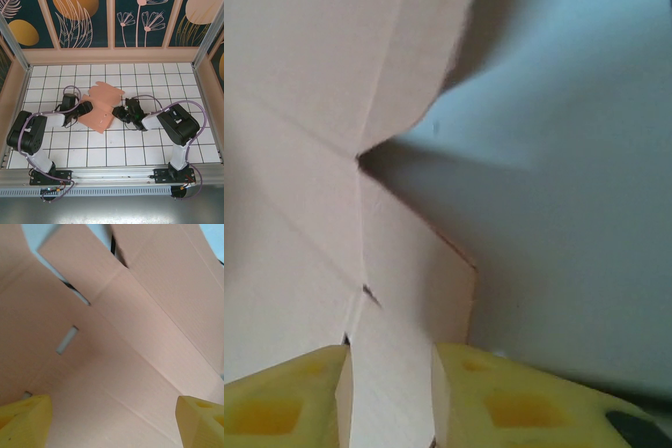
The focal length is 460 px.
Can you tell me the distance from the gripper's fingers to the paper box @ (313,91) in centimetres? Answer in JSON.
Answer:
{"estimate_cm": 9.8}
